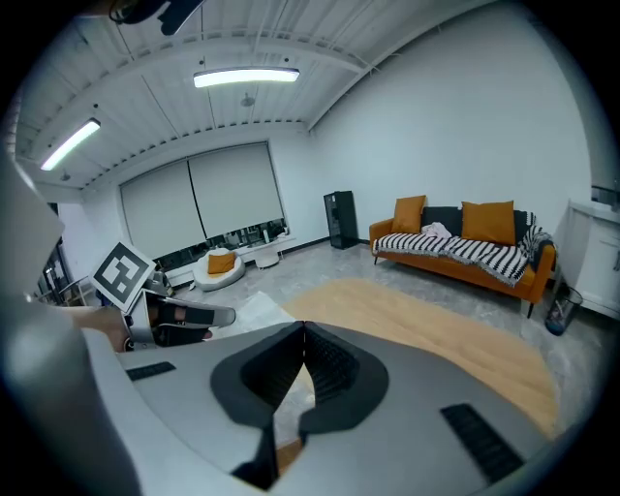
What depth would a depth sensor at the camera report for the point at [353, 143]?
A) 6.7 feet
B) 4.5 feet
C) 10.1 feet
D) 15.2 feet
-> A
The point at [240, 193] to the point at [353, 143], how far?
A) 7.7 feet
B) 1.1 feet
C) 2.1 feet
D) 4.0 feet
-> A
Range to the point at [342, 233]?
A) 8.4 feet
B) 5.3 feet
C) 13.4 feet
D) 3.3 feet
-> A
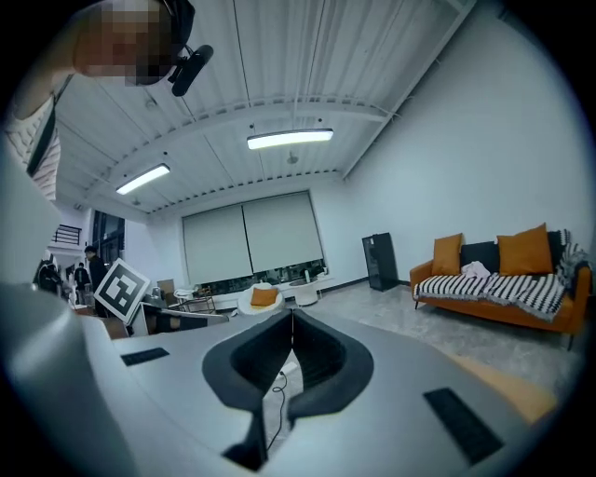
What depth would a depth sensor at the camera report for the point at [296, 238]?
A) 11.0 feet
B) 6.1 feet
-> A
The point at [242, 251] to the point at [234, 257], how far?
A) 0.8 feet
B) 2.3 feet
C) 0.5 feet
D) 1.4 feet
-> A
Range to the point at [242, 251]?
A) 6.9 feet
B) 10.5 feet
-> B
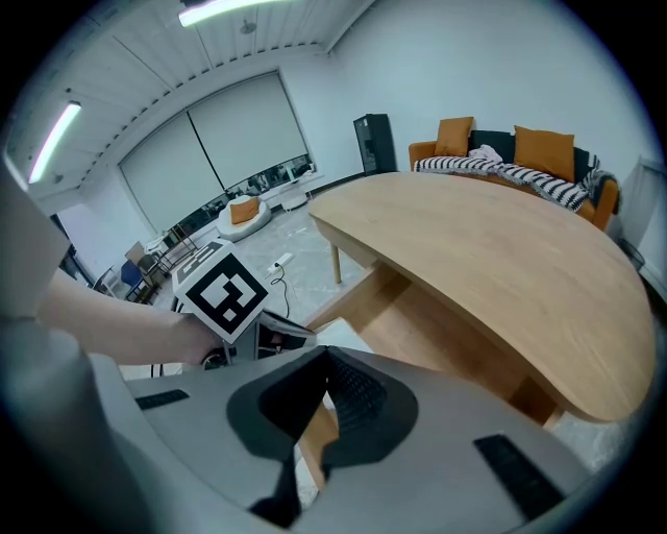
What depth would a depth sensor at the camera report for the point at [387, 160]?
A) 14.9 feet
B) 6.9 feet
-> B
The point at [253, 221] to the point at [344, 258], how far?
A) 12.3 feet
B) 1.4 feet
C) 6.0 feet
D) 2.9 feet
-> C
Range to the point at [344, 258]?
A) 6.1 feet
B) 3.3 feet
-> B
